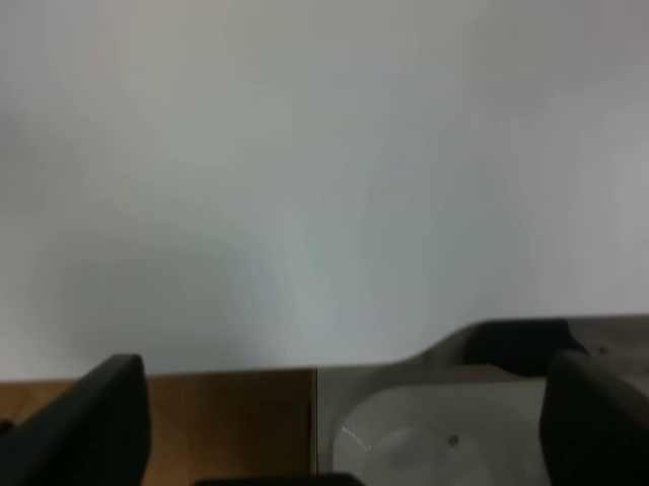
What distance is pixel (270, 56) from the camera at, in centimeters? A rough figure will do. 25 cm
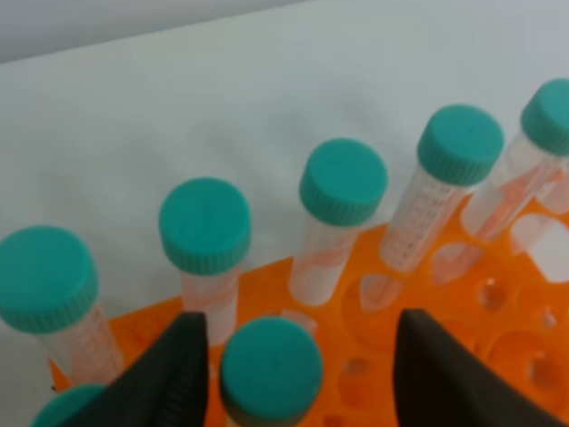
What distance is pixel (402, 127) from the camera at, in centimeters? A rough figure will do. 31 cm
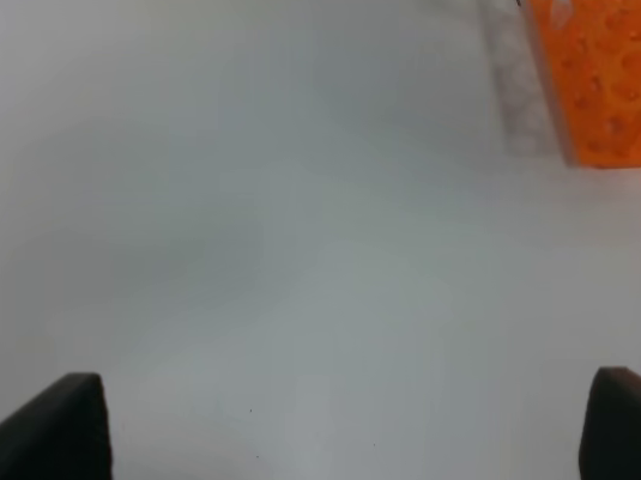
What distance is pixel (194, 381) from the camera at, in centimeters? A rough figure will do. 35 cm
